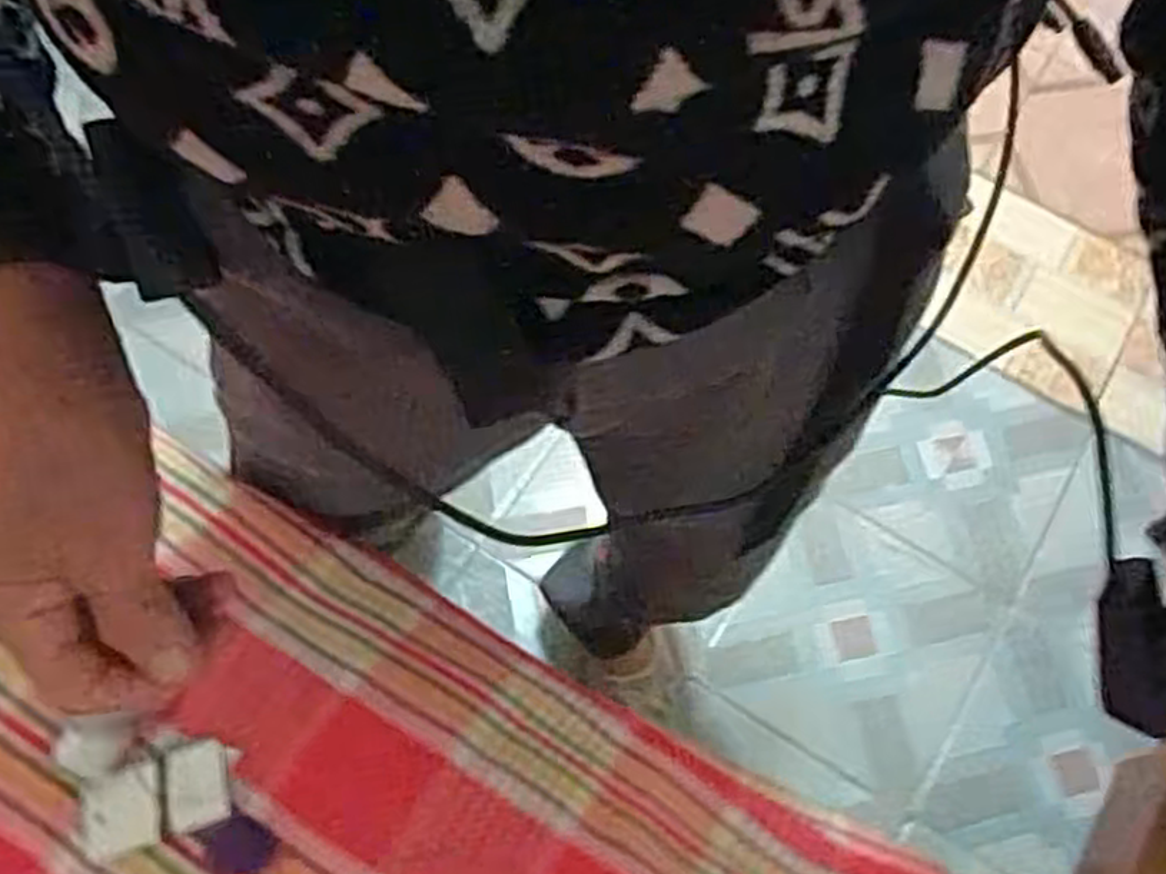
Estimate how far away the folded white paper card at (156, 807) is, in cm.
53.3
